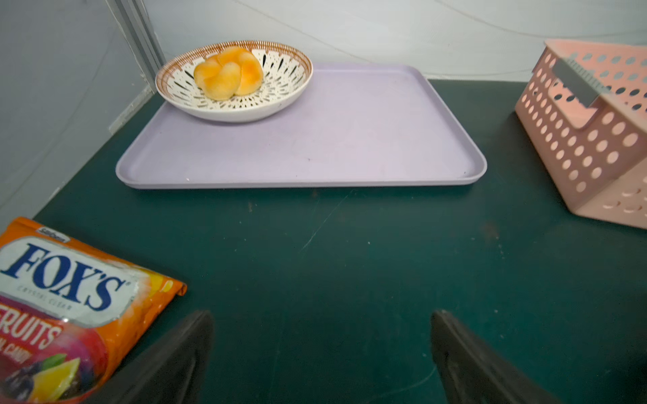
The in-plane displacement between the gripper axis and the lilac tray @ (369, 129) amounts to 62 millimetres to the right and 29 millimetres up.
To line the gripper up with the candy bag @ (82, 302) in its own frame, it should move 145 millimetres to the left and 29 millimetres down.
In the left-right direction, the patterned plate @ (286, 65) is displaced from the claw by 52 millimetres to the left.
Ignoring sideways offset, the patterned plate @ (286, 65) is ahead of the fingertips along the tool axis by 342 millimetres.
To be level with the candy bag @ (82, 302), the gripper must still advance 33 millimetres.
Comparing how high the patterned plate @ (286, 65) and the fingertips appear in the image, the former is higher.
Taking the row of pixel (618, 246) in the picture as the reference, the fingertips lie below it.
